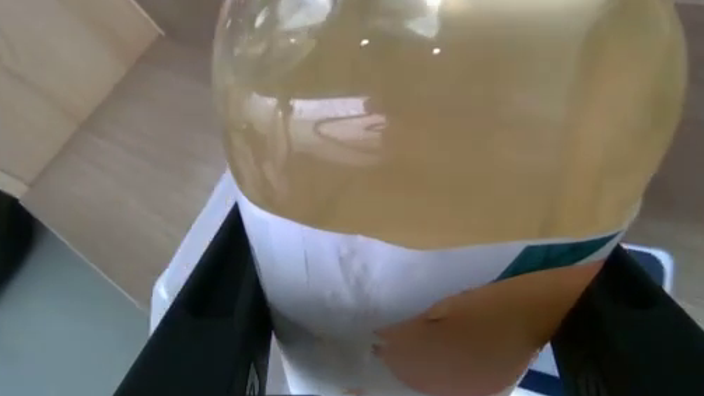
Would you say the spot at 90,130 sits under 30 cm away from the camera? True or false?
False.
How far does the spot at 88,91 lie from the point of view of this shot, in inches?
25.9
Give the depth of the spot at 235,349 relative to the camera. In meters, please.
0.077
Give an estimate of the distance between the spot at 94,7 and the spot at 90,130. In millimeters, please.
169
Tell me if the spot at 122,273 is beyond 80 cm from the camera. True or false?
False.
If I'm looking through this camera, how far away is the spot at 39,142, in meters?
0.635
